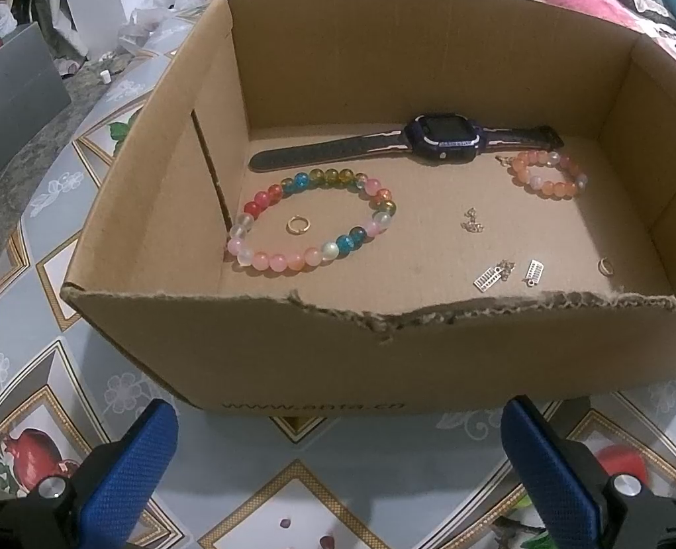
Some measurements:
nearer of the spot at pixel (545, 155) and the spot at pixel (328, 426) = the spot at pixel (328, 426)
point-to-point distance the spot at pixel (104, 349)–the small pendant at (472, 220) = 22.8 centimeters
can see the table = yep
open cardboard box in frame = yep
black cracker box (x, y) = no black cracker box visible
